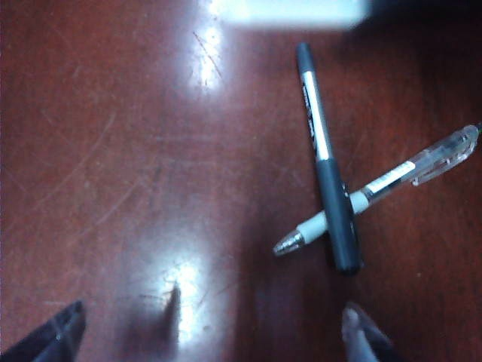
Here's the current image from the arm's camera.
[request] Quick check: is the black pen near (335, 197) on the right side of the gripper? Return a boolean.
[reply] True
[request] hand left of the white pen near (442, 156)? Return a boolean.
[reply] True
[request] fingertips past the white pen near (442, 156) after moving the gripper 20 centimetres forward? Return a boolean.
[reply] True
